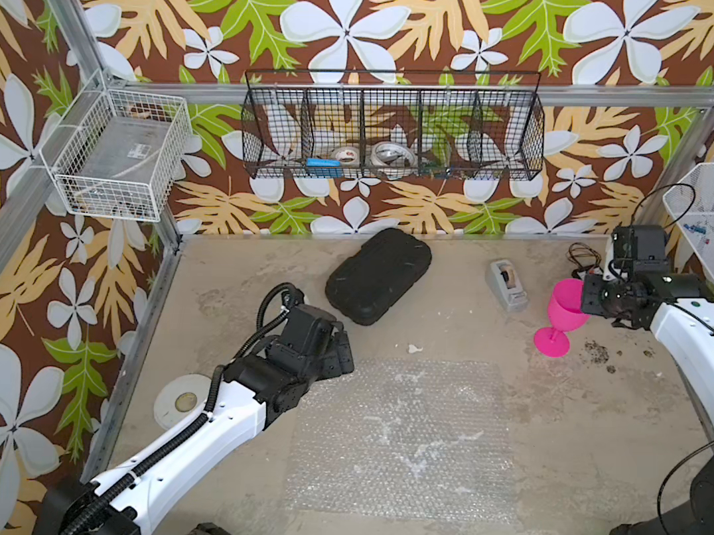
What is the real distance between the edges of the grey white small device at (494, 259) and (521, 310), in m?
0.128
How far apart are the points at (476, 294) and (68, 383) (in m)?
0.831
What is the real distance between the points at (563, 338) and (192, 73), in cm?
92.6
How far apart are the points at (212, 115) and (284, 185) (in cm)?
22.3
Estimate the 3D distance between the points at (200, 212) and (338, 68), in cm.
53.4
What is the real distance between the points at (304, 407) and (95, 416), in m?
0.412
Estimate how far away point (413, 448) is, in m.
0.895
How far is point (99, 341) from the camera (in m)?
0.961
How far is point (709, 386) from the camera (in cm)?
50.7
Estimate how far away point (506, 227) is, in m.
1.262
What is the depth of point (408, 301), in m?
1.115
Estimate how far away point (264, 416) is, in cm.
56.2
